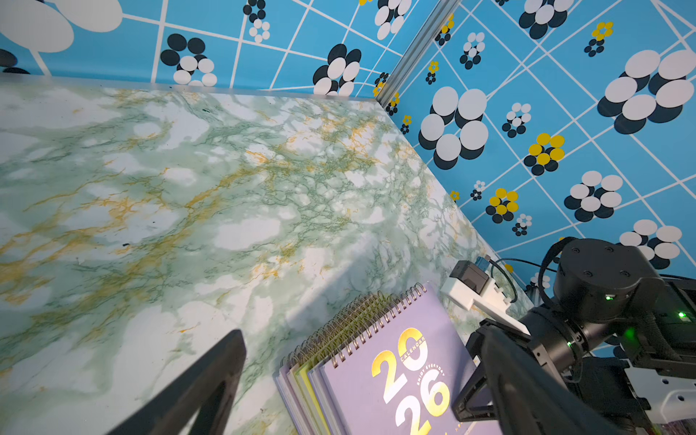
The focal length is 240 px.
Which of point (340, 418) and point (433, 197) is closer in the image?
point (340, 418)

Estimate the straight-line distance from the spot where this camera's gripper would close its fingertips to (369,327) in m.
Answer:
0.186

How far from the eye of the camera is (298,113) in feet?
1.726

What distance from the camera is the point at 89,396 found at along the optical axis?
0.185 m

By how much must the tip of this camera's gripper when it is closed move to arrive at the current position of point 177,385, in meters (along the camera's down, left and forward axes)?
(-0.005, 0.049, -0.030)

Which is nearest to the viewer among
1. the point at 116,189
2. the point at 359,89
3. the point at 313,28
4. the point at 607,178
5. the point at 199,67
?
the point at 116,189

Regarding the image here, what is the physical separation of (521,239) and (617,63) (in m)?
0.427

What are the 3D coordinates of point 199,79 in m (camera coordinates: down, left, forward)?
(-0.208, 0.284, 0.430)

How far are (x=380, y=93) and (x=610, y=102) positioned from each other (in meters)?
0.590

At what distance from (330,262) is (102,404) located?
24.6 cm

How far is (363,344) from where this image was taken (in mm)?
254

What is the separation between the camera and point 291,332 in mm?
286

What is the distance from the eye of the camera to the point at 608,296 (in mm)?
224

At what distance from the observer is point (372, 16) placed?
572mm

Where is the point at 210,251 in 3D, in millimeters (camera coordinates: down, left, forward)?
(52, 175, 284)

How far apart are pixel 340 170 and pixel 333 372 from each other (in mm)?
347

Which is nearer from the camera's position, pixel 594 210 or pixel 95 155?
pixel 95 155

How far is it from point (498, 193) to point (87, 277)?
821 millimetres

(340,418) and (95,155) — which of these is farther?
(95,155)

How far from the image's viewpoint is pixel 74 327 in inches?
7.81

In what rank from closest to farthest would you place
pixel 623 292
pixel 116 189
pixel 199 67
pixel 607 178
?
pixel 623 292 < pixel 116 189 < pixel 199 67 < pixel 607 178

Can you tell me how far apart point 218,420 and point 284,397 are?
20.9 centimetres

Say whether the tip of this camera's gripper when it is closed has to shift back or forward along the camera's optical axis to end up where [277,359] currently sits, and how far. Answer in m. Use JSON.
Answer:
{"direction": "forward", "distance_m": 0.170}

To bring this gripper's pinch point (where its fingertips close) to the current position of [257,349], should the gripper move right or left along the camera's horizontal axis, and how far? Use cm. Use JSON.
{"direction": "left", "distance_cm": 10.9}

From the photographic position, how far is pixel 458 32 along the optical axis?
2.241 ft

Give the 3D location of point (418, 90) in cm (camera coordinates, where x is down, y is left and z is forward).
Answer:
(-34.6, -19.0, 79.5)

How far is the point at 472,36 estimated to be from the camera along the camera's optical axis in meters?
0.664
